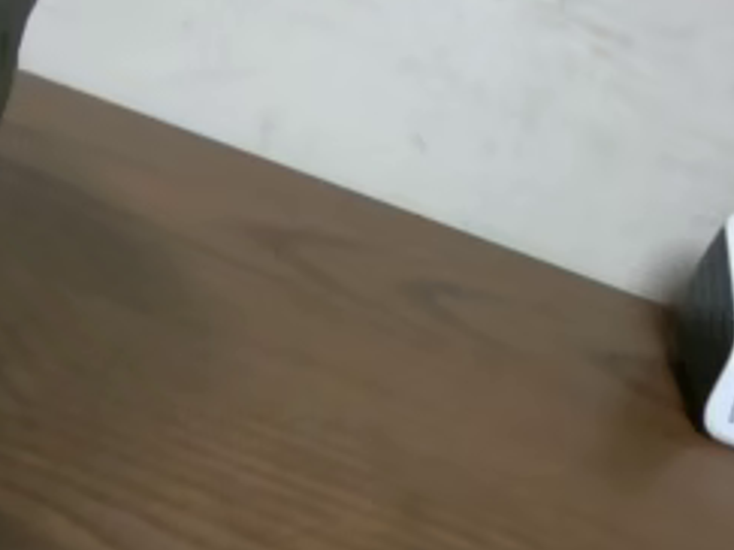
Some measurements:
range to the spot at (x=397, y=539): 357 mm
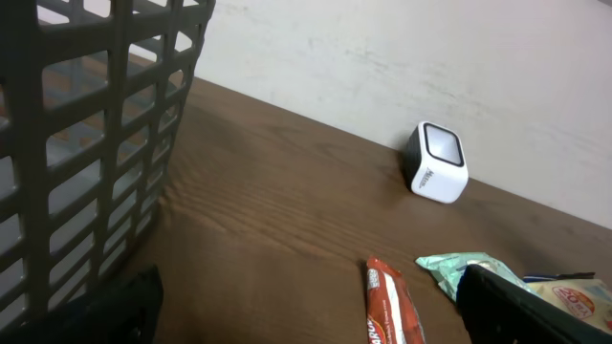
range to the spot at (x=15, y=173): 91 mm
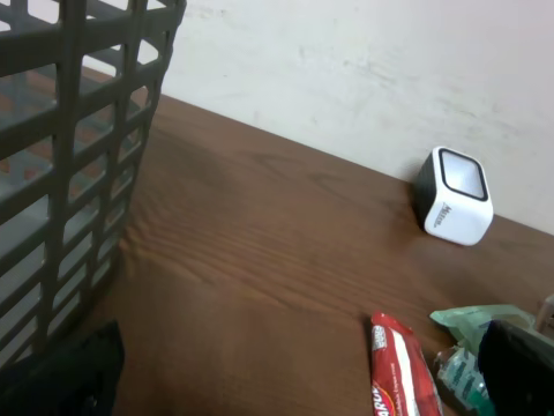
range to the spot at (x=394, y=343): 294 mm
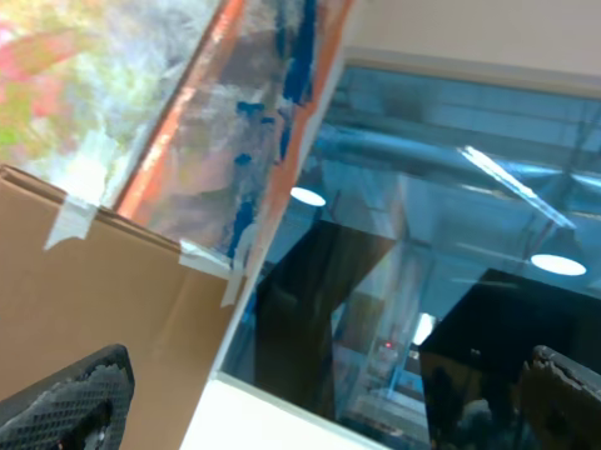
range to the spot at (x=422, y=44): 1009 mm
